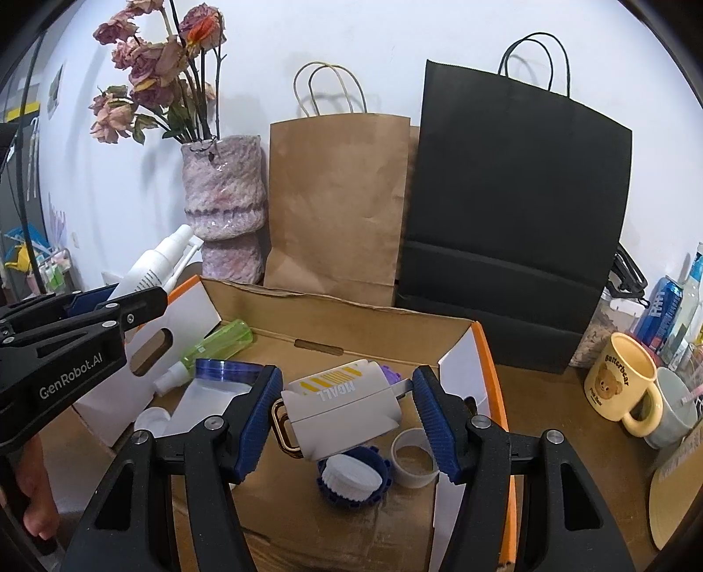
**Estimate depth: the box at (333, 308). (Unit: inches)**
11 in

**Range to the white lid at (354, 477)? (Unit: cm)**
15 cm

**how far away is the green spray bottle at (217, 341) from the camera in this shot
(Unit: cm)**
26 cm

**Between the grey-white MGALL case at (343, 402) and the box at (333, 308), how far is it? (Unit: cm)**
18 cm

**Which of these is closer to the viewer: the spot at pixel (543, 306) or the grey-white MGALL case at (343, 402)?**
the grey-white MGALL case at (343, 402)

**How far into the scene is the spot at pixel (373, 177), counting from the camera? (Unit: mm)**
294 mm

